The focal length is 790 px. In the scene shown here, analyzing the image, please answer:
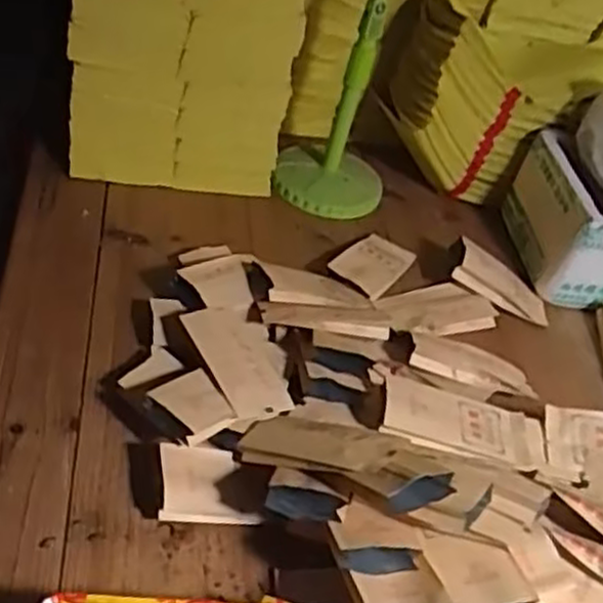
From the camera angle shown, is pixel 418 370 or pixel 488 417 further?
pixel 418 370

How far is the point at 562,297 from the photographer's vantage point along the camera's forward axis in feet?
2.753

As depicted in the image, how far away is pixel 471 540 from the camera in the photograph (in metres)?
0.516

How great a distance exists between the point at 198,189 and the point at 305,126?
0.691ft

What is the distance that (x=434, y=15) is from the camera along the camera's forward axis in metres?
0.869

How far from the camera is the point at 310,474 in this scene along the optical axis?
537 millimetres

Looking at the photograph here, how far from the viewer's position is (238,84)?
0.802 metres

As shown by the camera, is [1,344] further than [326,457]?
Yes

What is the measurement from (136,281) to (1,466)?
0.231 meters

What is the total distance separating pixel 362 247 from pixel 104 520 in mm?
407

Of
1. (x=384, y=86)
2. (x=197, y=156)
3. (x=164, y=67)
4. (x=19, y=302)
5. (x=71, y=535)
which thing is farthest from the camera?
(x=384, y=86)

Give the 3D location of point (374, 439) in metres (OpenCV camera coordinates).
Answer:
(0.048, 0.095, 0.554)

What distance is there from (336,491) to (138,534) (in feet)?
0.462

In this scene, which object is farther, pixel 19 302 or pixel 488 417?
pixel 19 302

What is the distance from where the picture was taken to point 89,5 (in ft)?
2.294

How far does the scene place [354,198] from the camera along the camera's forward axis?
90.5cm

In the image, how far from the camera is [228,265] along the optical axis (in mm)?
735

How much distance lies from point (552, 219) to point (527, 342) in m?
0.131

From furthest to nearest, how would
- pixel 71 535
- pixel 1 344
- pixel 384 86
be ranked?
pixel 384 86
pixel 1 344
pixel 71 535

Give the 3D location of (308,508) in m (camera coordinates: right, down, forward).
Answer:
(0.004, 0.135, 0.520)

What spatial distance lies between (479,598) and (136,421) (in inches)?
10.67

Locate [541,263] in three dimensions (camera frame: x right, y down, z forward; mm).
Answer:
(237, -38, 839)

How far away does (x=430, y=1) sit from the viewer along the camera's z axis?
0.880 m
